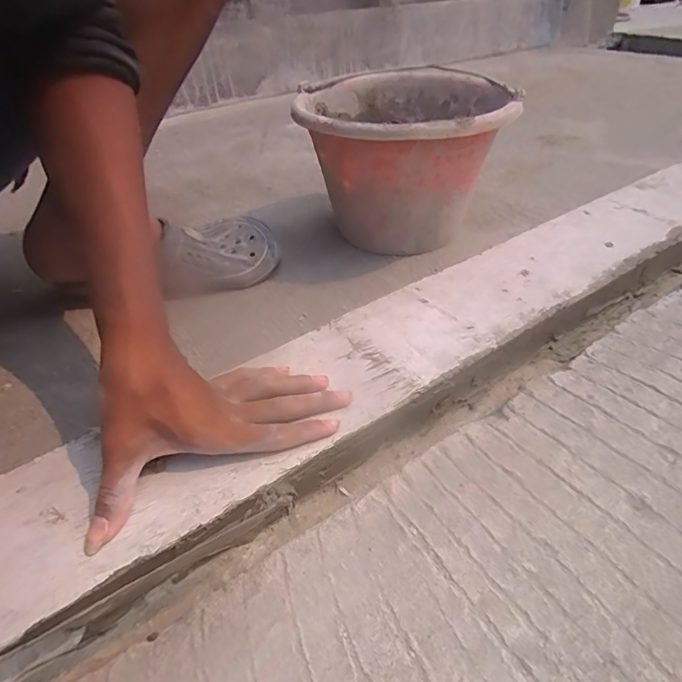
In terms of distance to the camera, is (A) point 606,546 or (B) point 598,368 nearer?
(A) point 606,546

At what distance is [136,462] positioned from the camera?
0.918ft

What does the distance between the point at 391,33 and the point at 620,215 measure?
101.0 centimetres

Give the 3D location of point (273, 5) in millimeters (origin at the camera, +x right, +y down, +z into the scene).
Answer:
(-172, -855, 1105)

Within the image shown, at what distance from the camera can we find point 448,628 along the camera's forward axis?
236mm

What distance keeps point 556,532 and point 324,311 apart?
280 mm

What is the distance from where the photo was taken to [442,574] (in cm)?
25.9

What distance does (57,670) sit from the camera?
0.262 metres

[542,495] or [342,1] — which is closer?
[542,495]

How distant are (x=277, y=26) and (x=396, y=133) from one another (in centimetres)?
97.6

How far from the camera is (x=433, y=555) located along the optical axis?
0.269 meters

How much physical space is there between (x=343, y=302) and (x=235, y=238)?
0.150 metres

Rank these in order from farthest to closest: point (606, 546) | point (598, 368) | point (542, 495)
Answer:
point (598, 368), point (542, 495), point (606, 546)

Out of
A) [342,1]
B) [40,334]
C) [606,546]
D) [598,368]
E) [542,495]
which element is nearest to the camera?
[606,546]

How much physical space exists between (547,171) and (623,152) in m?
0.160

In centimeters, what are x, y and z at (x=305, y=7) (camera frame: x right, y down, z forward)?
(-9.2, -87.2, 113.5)

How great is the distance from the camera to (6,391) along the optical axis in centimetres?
38.7

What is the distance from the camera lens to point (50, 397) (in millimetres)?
378

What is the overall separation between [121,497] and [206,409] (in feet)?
0.240

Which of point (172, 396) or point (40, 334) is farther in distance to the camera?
point (40, 334)

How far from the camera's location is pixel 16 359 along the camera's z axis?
1.377ft

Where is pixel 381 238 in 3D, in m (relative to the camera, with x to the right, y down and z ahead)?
(0.047, -0.119, 0.505)

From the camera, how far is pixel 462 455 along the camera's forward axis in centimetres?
32.9
